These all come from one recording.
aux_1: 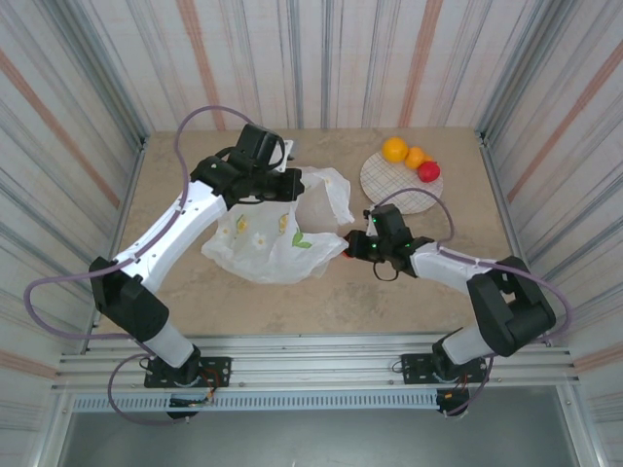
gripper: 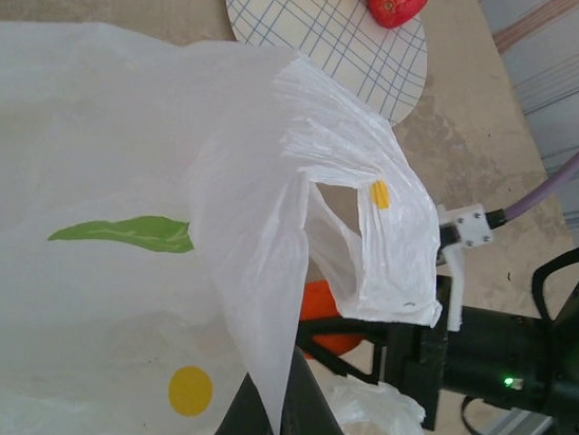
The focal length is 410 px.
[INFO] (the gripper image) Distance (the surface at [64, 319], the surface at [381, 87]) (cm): 39.0
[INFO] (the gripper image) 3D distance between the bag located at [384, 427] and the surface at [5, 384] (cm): 21.2
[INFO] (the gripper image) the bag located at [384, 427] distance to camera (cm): 20.2
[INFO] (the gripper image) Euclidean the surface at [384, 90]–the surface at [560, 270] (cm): 35.0
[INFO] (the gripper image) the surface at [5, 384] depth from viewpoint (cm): 22.8
